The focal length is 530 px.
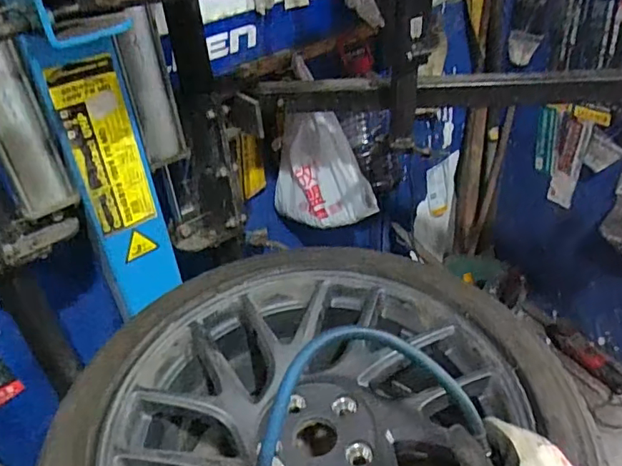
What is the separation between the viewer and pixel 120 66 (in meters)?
0.816

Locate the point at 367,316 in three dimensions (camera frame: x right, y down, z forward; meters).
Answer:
(0.080, 0.117, 0.749)

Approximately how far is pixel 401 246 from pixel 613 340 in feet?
2.364

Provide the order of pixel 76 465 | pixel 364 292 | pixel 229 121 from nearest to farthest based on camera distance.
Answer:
pixel 76 465, pixel 364 292, pixel 229 121

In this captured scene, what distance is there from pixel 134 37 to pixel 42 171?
25.2cm

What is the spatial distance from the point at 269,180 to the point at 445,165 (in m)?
0.694

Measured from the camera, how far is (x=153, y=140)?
927 mm

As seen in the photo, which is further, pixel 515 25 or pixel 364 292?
pixel 515 25

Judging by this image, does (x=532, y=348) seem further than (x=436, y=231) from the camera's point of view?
No

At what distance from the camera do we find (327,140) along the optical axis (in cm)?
122.9

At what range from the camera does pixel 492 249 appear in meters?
1.865

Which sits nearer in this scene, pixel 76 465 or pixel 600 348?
pixel 76 465

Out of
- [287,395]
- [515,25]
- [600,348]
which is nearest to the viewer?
[287,395]

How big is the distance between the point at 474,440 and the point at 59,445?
18.05 inches

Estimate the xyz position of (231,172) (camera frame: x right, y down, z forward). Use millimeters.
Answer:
(-151, -116, 1022)

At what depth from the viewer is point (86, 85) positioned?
0.789 meters

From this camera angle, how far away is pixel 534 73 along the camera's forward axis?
1519 millimetres

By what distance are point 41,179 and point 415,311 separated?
23.88 inches

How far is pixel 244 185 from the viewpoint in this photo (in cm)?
128.0

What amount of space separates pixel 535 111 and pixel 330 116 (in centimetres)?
71.9

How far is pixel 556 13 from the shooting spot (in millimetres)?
1403

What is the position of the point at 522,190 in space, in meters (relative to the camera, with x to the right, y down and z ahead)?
(0.680, -0.137, 1.717)

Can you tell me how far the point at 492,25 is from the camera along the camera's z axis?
151.8 centimetres
